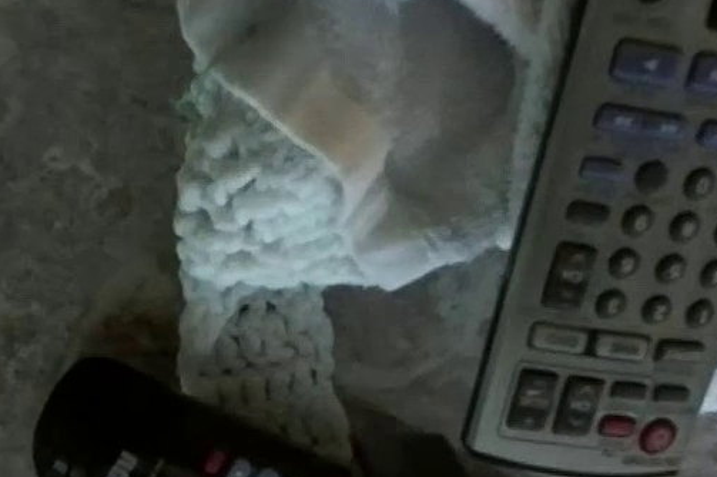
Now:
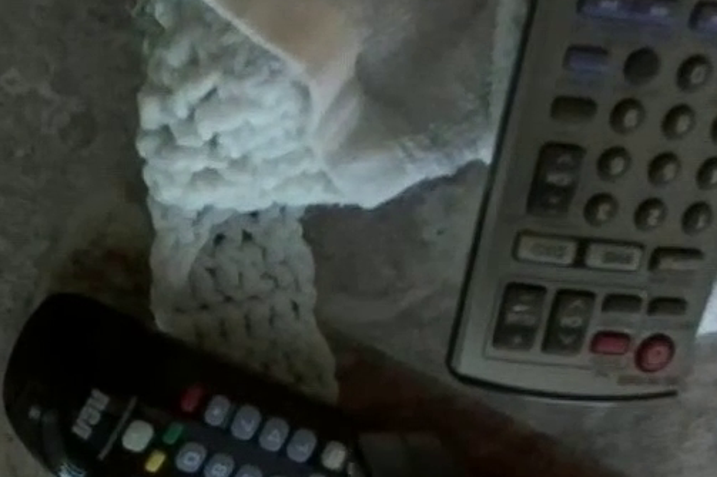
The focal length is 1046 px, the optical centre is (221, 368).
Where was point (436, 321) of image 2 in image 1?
[447, 388]
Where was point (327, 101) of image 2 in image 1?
[357, 196]
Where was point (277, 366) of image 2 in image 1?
[294, 429]
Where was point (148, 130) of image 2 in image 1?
[186, 212]
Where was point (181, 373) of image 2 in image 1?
[201, 433]
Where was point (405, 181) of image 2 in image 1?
[426, 267]
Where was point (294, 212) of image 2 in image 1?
[317, 288]
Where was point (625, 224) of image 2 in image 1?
[632, 317]
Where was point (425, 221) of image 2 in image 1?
[440, 297]
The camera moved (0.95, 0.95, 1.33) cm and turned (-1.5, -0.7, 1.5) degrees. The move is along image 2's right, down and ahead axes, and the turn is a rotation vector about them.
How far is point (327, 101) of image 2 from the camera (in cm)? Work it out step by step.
In image 1: (357, 196)
Lens distortion: small
Corrected for the turn = (357, 196) rotated by (1.5, 0.7, -1.5) degrees = (366, 164)
Parallax in y = 164 - 101 = 63 px
Pixels from centre = 164 - 368 = -204 px
Depth = (focal length * move down - pixels from centre * move ahead) / parallax = (1046 * 0.95 - (-204) * 1.33) / 63 = (993.7 - (-271.32)) / 63 = 1265.02 / 63 = 20.1 cm
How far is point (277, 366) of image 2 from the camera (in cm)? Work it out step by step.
In image 1: (294, 429)
Lens distortion: small
Corrected for the turn = (294, 429) rotated by (1.5, 0.7, -1.5) degrees = (308, 400)
Parallax in y = 400 - 366 = 34 px
Pixels from centre = 400 - 368 = 32 px
Depth = (focal length * move down - pixels from centre * move ahead) / parallax = (1046 * 0.95 - 32 * 1.33) / 34 = (993.7 - 42.56) / 34 = 951.14 / 34 = 28.0 cm
